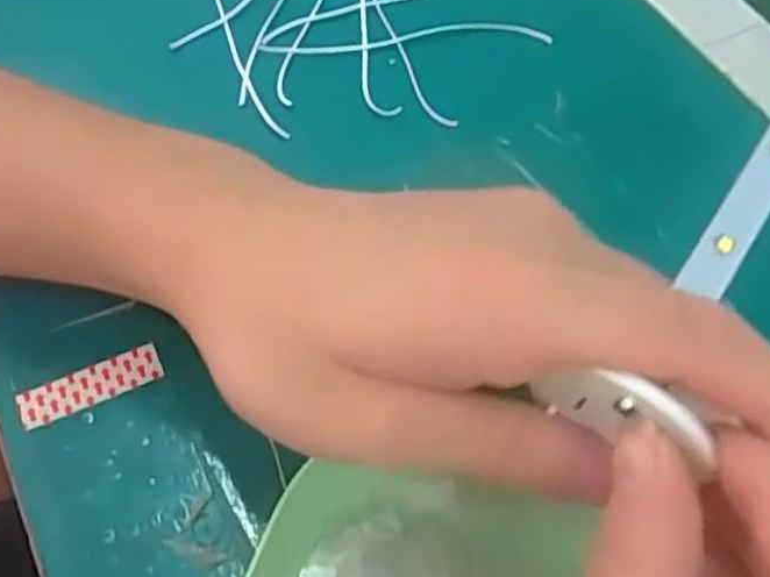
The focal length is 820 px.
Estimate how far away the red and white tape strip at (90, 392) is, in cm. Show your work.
Edge pixels: (18, 415), (159, 358)
Actual size ≈ 4.7 cm
Apparent size = sqrt((159 - 18)^2 + (415 - 358)^2) = 152 px
Depth = focal length * actual size / apparent size = 820 * 4.7 / 152 = 25.4 cm
